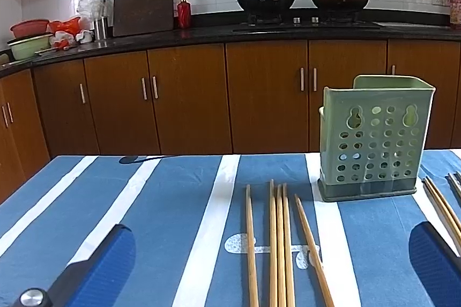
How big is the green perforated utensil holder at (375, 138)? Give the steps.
Real size ≈ 15.5 cm
Edges: (373, 197), (379, 75)
Size in pixels = sqrt((379 - 373)^2 + (197 - 75)^2) = 122 px
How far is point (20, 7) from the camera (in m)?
1.811
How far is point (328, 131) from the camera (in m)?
0.363
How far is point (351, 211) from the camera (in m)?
0.372
